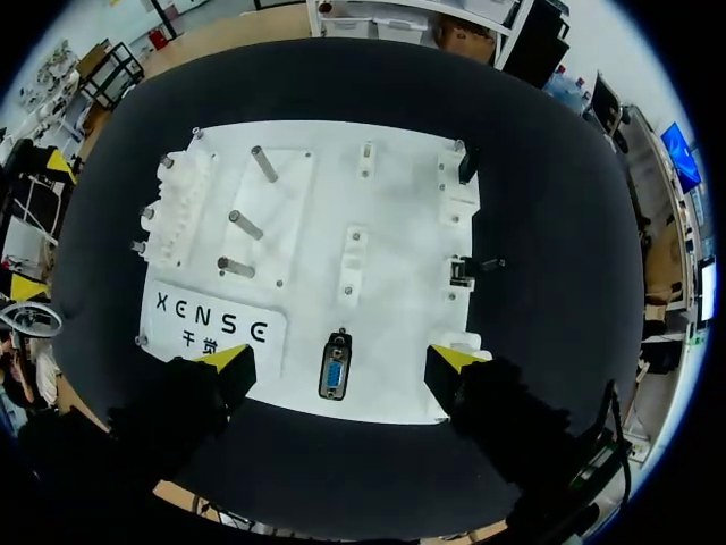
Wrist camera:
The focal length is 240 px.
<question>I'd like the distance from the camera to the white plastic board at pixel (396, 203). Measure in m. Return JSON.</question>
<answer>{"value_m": 0.182}</answer>
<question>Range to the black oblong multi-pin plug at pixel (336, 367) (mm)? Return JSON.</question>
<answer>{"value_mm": 120}</answer>
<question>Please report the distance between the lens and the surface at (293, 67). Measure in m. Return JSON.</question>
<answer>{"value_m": 0.230}</answer>
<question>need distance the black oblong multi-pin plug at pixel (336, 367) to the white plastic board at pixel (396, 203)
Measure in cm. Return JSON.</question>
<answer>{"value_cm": 12.7}</answer>
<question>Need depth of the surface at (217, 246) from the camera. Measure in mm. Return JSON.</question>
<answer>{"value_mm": 180}</answer>
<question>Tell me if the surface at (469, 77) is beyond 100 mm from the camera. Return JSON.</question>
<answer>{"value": true}</answer>
